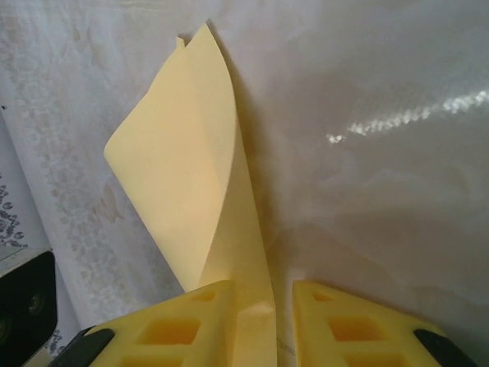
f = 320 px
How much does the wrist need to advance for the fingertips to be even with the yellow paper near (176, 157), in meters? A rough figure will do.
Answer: 0.04 meters forward.
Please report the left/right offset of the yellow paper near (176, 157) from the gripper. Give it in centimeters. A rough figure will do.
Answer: That's 3 centimeters to the left.
